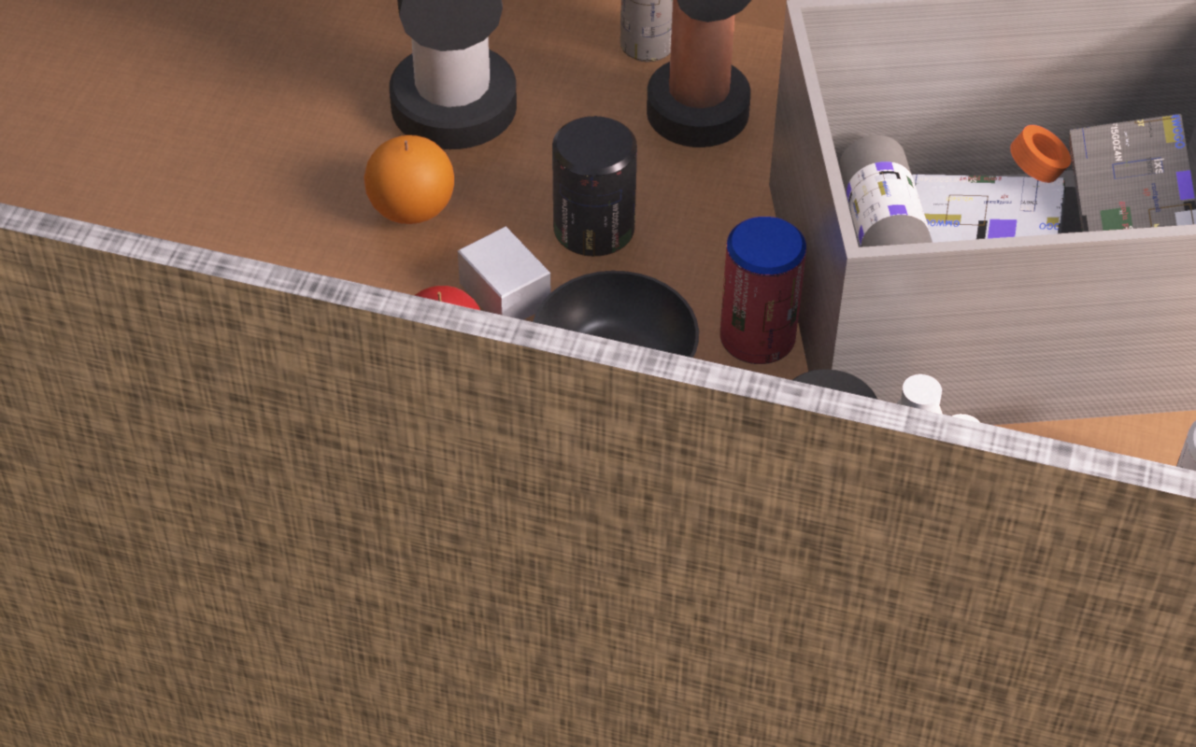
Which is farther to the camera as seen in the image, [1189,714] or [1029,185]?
[1029,185]

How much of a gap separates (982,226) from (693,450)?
631 mm

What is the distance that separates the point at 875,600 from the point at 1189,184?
61.4cm

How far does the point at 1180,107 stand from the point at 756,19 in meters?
0.619

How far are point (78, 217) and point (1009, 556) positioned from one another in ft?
3.258

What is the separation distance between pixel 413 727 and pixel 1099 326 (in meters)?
0.636

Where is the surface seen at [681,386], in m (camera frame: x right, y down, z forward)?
(0.050, 0.008, 1.288)

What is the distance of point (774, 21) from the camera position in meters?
2.421

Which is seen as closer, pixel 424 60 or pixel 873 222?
pixel 873 222

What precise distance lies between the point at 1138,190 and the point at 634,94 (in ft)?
1.632

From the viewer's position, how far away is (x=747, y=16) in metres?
2.425

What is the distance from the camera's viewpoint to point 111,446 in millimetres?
1521

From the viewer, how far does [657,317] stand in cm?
185.3

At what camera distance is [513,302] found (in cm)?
184.1

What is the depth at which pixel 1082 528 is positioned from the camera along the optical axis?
1.281m

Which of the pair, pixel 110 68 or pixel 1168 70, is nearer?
pixel 1168 70

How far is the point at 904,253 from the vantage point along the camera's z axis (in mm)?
1622

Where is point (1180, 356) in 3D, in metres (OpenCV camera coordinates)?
(0.477, -0.014, 1.750)

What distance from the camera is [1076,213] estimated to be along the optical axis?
1.934 m

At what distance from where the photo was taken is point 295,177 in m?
1.980

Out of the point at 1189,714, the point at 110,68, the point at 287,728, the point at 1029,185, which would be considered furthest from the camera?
the point at 110,68

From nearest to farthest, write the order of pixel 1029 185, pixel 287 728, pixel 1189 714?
pixel 1189 714, pixel 287 728, pixel 1029 185

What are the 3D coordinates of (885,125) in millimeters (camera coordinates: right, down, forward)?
(258, -223, 1920)
